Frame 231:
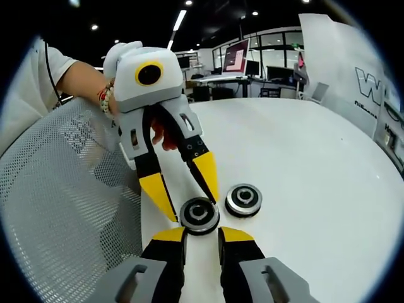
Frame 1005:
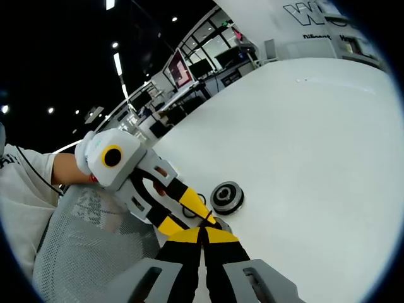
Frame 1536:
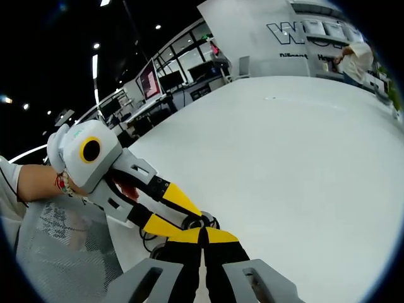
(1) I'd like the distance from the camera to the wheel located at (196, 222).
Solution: about 14.1cm
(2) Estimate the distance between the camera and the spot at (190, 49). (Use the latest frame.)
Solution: about 270.3cm
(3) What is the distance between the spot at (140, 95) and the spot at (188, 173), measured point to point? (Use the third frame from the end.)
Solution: about 13.5cm
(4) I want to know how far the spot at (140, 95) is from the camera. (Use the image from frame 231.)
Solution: about 11.3cm
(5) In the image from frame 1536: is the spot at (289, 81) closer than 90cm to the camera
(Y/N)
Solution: Y
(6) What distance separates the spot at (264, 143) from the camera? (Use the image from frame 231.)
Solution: about 25.9cm
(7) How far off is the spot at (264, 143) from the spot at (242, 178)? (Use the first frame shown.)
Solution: about 12.0cm
